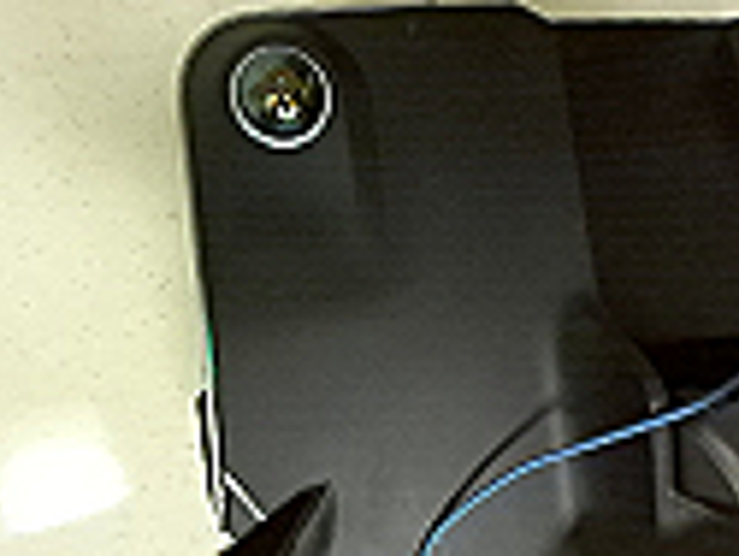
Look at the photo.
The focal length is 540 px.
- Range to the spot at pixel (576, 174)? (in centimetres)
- Estimated at 32.2 cm.
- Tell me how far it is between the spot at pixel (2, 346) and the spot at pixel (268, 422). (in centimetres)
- Somewhere around 43.1 cm.
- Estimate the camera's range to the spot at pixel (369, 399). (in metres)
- Estimated at 0.298 m.
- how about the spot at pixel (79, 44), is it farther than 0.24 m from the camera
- Yes.
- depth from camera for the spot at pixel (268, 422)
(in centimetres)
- Roughly 29.2 cm from the viewpoint.
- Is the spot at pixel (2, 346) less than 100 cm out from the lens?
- Yes.
